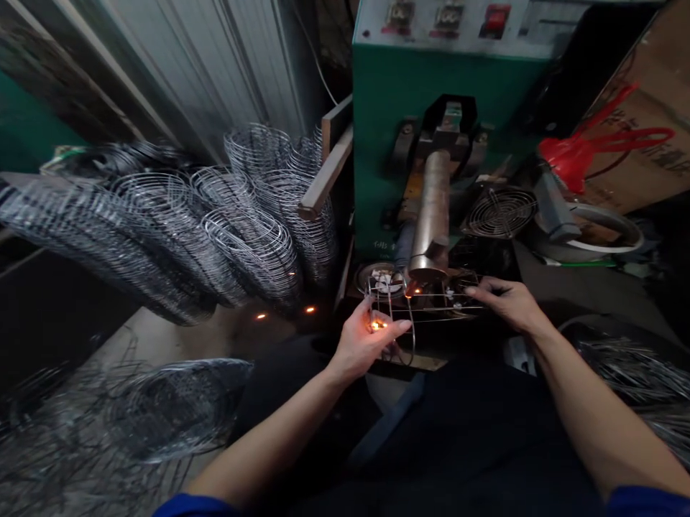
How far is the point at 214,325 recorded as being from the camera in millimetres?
1046

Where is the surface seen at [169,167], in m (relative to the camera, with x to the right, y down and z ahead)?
(-0.855, -0.596, 1.216)

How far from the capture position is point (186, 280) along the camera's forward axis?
91.4 cm

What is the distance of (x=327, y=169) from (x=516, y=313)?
1.406 feet

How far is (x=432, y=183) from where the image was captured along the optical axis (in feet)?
1.001

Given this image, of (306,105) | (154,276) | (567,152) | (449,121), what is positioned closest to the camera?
(449,121)

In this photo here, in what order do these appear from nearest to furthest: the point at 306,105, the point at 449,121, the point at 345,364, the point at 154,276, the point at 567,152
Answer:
the point at 345,364 < the point at 449,121 < the point at 567,152 < the point at 154,276 < the point at 306,105

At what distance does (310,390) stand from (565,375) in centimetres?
32.4

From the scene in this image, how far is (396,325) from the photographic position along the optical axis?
30.2 cm

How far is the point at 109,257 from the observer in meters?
0.658

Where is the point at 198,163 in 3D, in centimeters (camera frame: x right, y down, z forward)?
(-79.9, -69.8, 134.9)

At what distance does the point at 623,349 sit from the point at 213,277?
1.218 m

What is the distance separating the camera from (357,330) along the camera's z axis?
31.2 cm

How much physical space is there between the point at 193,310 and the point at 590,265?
1560 mm

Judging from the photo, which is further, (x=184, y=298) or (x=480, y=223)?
(x=184, y=298)

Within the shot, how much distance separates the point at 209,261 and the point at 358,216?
1.649 ft

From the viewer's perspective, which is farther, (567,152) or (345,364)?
(567,152)

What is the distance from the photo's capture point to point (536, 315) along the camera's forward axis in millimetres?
289

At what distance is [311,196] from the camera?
0.369 meters

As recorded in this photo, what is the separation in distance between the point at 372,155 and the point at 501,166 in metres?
0.268

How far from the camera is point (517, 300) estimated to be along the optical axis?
29.9 cm

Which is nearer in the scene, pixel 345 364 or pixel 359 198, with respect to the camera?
pixel 345 364

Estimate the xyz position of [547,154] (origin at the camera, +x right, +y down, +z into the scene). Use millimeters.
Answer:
(413, -281, 413)
